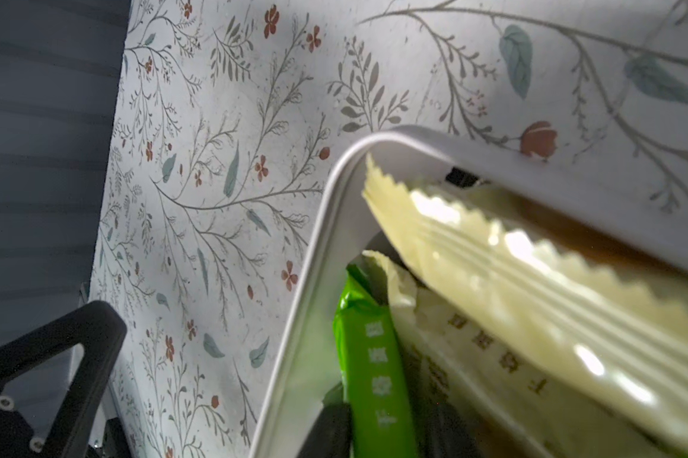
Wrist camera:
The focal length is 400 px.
In the hand cam, gripper up or down to aim squarely at the green packet at x=378, y=404?
=> up
What left-right shift would put the TCP in line with the green packet at x=378, y=404?
=> left by 0.003 m
